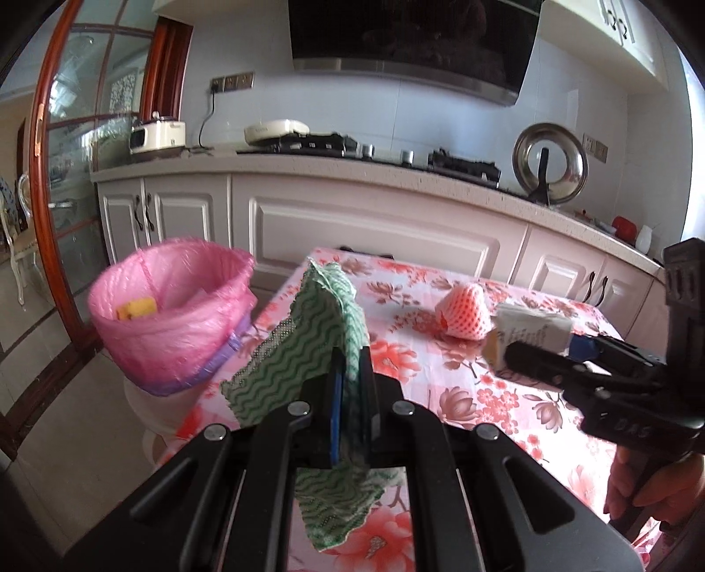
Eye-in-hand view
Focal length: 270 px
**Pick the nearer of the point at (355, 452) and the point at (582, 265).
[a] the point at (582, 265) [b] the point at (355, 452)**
b

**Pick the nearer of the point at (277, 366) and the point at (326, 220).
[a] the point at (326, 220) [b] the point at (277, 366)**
b

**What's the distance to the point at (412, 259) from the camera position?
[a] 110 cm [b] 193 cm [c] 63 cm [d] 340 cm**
c

